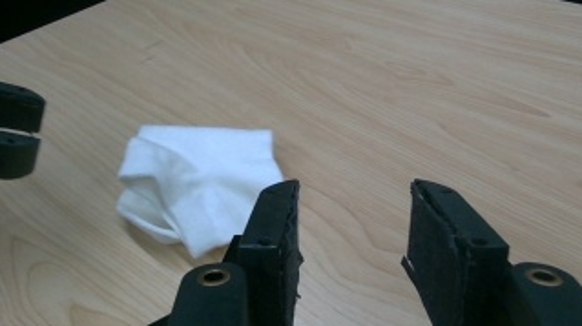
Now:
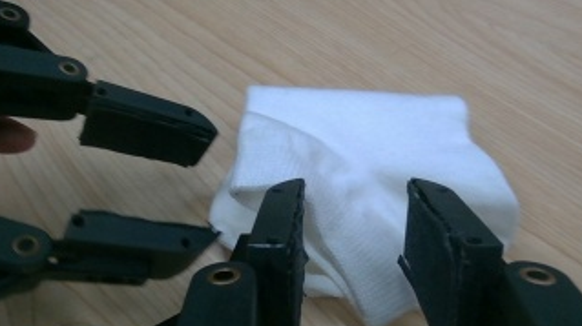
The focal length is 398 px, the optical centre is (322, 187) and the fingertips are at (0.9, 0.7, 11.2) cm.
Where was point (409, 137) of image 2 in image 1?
[235, 154]
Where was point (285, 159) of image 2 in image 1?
[151, 162]
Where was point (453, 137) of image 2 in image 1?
[262, 154]
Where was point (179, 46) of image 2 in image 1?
[106, 100]
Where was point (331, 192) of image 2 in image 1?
[177, 183]
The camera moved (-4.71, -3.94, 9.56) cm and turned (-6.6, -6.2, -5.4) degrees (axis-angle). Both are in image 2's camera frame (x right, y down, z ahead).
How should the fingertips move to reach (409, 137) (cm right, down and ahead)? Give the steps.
In image 1: (235, 154)
Lens distortion: small
Without the rotation = (235, 154) rotated by (6.6, 6.2, 5.4) degrees = (284, 102)
Shift in x = 284 - 409 = -125 px
Pixels from centre = 284 - 322 = -38 px
Depth = (focal length × move right - pixels from centre × move ahead) / shift = (398 × (-4.71) - (-38) × 9.56) / (-125) = (-1874.58 - (-363.28)) / (-125) = -1511.3 / (-125) = 12.1 cm
Right of the camera = (x - centre x) × depth / focal length = (409 - 322) × 12.1 / 398 = 2.6 cm
Down from the camera = (y - centre y) × depth / focal length = (137 - 187) × 12.1 / 398 = -1.5 cm
From the fingertips = (right, down, depth) - fingertips = (2.6, -1.5, 12.1) - (0.9, 0.7, 11.2) = (1.7, -2.2, 0.9) cm
Between the fingers? no
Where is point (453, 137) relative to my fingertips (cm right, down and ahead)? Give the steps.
In image 1: (262, 154)
Lens distortion: small
Without the rotation = (262, 154) rotated by (6.6, 6.2, 5.4) degrees = (310, 104)
Shift in x = 310 - 453 = -143 px
Pixels from centre = 310 - 322 = -12 px
Depth = (focal length × move right - pixels from centre × move ahead) / shift = (398 × (-4.71) - (-12) × 9.56) / (-143) = (-1874.58 - (-114.72)) / (-143) = -1759.86 / (-143) = 12.3 cm
Right of the camera = (x - centre x) × depth / focal length = (453 - 322) × 12.3 / 398 = 4.0 cm
Down from the camera = (y - centre y) × depth / focal length = (137 - 187) × 12.3 / 398 = -1.5 cm
From the fingertips = (right, down, depth) - fingertips = (4.0, -1.5, 12.3) - (0.9, 0.7, 11.2) = (3.1, -2.2, 1.1) cm
Between the fingers? no
